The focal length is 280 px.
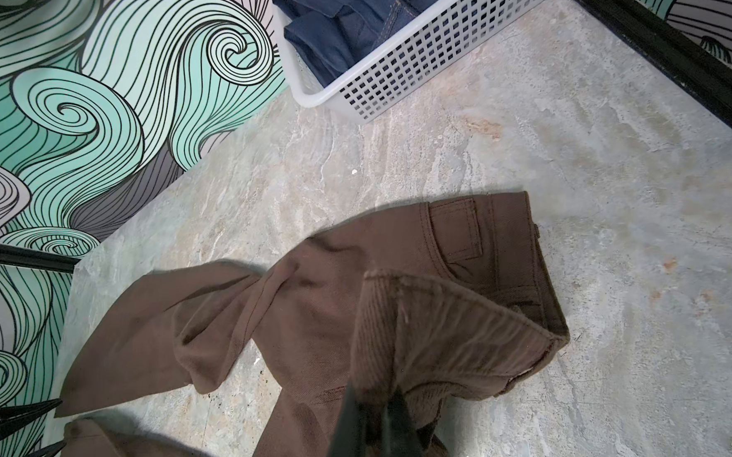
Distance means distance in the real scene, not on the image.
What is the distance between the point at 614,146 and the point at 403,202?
0.21 metres

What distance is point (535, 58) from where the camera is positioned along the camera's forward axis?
1.036 ft

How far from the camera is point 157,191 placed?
2.191ft

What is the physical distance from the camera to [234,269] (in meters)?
0.44

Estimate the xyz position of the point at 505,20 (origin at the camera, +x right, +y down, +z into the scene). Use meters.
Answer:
(0.165, -0.231, 0.327)

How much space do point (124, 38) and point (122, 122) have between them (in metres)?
0.15

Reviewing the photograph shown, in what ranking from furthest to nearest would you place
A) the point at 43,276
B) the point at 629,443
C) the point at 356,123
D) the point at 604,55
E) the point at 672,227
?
1. the point at 43,276
2. the point at 356,123
3. the point at 604,55
4. the point at 672,227
5. the point at 629,443

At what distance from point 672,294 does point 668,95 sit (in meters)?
0.17

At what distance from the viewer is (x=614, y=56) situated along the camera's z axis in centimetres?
27.7

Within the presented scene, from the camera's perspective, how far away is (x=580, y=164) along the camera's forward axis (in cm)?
26.4

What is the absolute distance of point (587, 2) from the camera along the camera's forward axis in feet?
1.03

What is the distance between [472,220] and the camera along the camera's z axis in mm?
286

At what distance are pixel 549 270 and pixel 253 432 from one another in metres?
0.38

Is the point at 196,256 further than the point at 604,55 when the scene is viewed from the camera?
Yes

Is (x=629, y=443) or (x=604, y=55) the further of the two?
(x=604, y=55)

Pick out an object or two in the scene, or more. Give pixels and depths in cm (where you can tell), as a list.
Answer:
- white basket [416,57]: 32.0 cm
- ribbed waistband [459,320]

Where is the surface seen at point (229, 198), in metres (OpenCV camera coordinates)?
(-0.246, -0.050, 0.513)

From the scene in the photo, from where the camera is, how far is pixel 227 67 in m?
0.51
